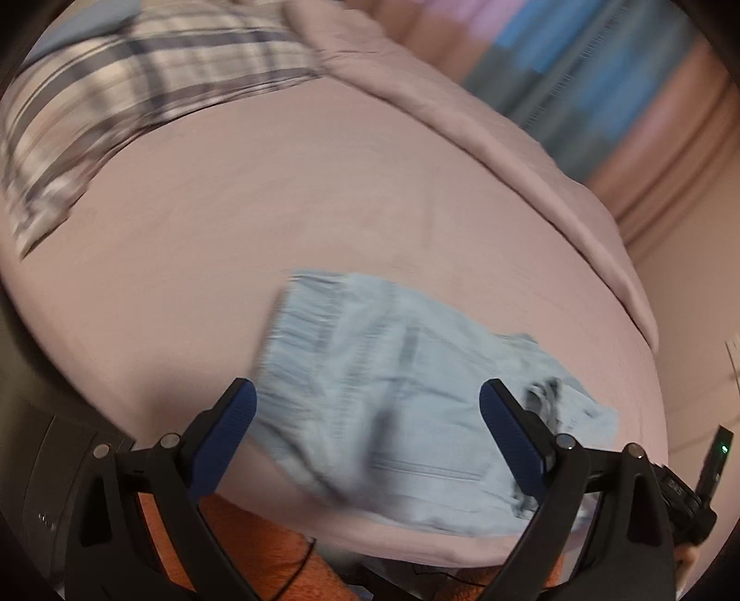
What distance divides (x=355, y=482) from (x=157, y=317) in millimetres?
154

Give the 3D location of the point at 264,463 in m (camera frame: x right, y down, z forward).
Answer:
(-0.058, 0.087, 0.128)

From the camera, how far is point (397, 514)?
0.437ft

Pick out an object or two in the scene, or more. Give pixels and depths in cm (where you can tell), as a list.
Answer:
- bed (277,184): 25.1 cm
- plaid pillow (115,92)
- pants (393,393): 16.8 cm

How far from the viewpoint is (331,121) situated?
387 millimetres

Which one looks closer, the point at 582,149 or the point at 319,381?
the point at 319,381

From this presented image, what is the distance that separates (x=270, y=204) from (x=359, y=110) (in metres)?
0.379

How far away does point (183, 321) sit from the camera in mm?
148

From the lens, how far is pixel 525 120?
1.006 metres

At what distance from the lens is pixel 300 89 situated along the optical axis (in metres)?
0.436

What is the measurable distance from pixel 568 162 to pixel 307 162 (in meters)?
1.424

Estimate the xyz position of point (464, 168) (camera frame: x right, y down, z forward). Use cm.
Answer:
(19.0, -27.4, 51.2)

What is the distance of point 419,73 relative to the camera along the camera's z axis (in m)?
0.764

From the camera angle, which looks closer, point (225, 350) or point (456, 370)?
point (225, 350)

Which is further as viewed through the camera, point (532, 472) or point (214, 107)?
point (214, 107)

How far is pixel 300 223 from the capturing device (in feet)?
0.768

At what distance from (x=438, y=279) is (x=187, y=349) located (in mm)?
223

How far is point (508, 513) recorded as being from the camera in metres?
0.160
